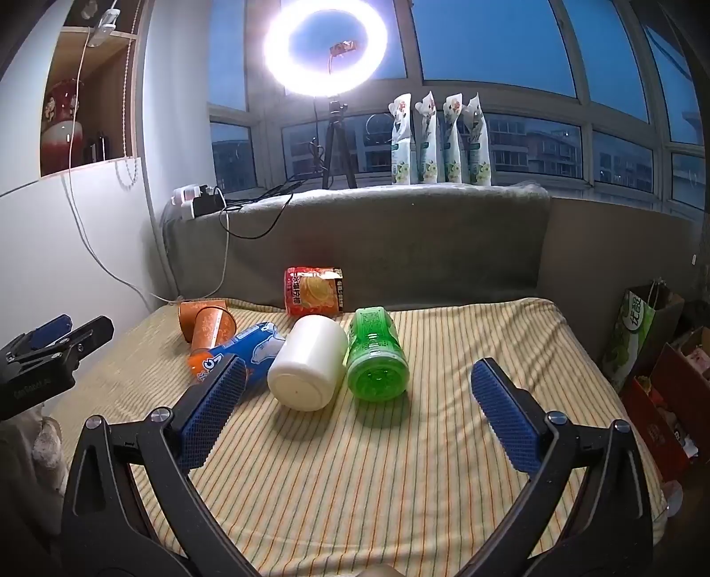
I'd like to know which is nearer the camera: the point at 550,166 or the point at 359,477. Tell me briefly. That's the point at 359,477.
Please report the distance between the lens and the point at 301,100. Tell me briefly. Maybe 1042 mm.
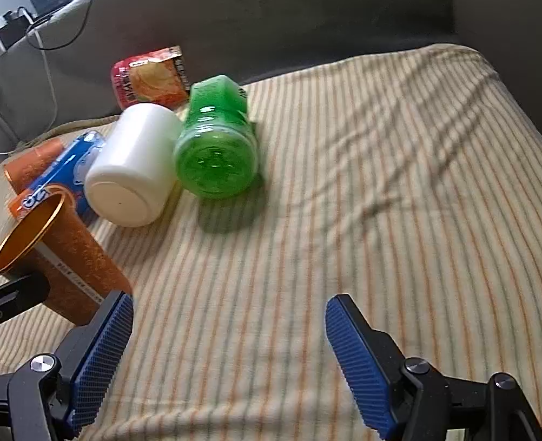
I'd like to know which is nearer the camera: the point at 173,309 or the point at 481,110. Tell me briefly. That's the point at 173,309.
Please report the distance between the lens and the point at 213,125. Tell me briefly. Maybe 228 mm.
